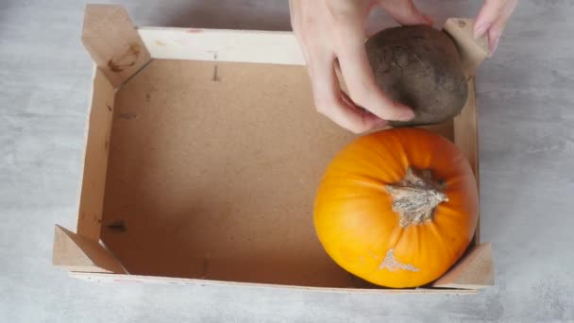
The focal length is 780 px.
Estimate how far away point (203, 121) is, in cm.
80.5
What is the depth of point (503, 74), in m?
0.84
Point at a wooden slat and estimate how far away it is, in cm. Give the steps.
Pixel: (237, 283)
Edges: (70, 275), (475, 292)
Apparent size = sqrt((475 - 70)^2 + (292 - 275)^2) = 405 px
Physical size: about 38.4 cm
Depth = focal length * physical size / apparent size = 780 * 38.4 / 405 = 74.0 cm
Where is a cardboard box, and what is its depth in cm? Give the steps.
Pixel: (219, 163)
Edges: (87, 137), (487, 246)
Apparent size = sqrt((487 - 87)^2 + (246 - 137)^2) = 415 px
Physical size: about 41.9 cm
Depth = focal length * physical size / apparent size = 780 * 41.9 / 415 = 78.8 cm
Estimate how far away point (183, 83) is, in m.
0.82
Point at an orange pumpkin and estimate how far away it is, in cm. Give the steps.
Pixel: (397, 207)
Edges: (324, 245), (471, 169)
Apparent size = sqrt((471 - 324)^2 + (245 - 169)^2) = 165 px
Physical size: about 14.3 cm
Depth = focal length * physical size / apparent size = 780 * 14.3 / 165 = 67.6 cm
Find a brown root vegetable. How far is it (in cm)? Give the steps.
Pixel: (419, 72)
Edges: (381, 30), (457, 113)
Apparent size = sqrt((457 - 381)^2 + (113 - 30)^2) = 113 px
Physical size: about 10.1 cm
Depth = focal length * physical size / apparent size = 780 * 10.1 / 113 = 69.7 cm
